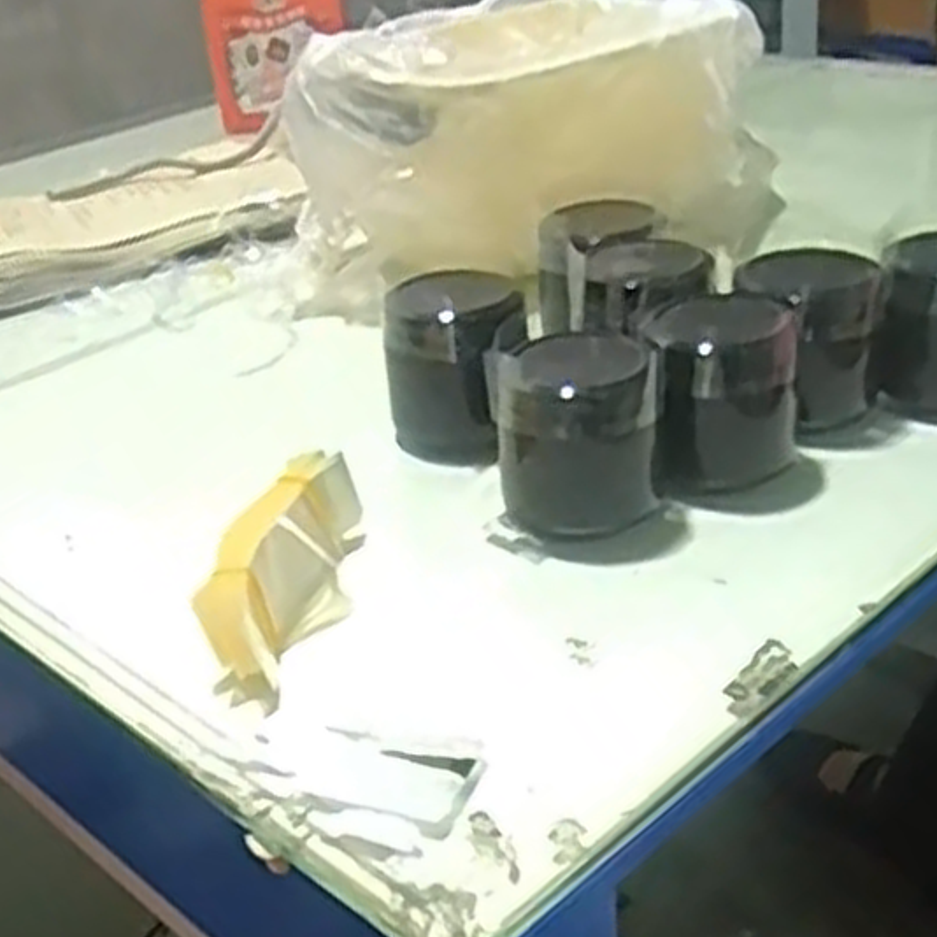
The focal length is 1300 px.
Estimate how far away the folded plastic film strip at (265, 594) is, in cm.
50.8
